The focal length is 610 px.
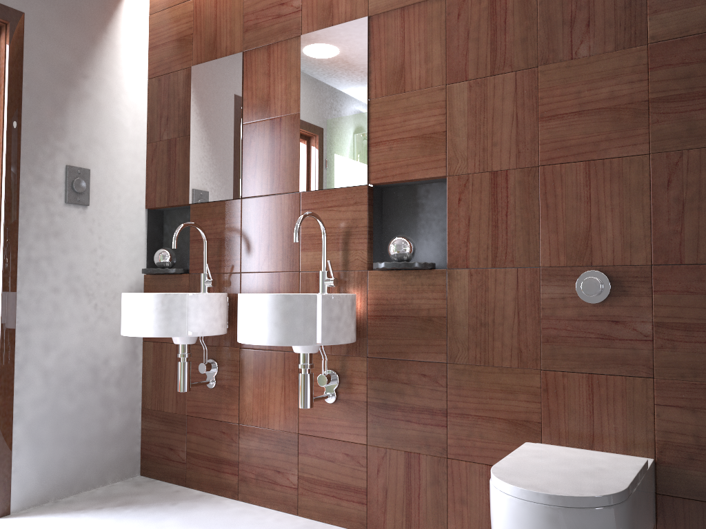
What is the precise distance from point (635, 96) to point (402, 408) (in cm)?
124

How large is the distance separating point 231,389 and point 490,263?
1255 mm

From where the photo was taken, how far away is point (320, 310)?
1972mm

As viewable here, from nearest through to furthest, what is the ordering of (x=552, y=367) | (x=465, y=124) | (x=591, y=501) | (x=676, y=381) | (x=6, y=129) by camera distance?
(x=591, y=501)
(x=676, y=381)
(x=552, y=367)
(x=465, y=124)
(x=6, y=129)

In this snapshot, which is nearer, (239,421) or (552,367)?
(552,367)

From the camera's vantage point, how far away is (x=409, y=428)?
2.13 metres

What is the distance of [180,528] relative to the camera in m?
2.25

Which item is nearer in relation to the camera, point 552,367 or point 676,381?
point 676,381

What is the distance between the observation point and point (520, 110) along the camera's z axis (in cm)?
196

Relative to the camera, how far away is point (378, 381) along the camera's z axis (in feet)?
7.23

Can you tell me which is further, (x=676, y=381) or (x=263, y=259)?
(x=263, y=259)

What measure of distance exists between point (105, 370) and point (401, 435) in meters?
1.43

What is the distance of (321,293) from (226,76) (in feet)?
3.63

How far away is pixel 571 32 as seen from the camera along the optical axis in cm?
188

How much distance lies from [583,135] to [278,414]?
1.53 m

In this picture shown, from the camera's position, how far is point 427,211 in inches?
88.8

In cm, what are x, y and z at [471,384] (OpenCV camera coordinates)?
(39, 40, 201)

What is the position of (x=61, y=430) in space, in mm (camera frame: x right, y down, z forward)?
(-1225, 700, 2572)

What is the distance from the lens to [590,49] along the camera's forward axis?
1.84m

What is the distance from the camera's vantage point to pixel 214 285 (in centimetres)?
261

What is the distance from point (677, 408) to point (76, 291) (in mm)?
2313

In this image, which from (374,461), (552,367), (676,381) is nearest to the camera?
(676,381)

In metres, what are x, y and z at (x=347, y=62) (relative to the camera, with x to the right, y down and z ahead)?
(-0.02, -0.77, 2.33)
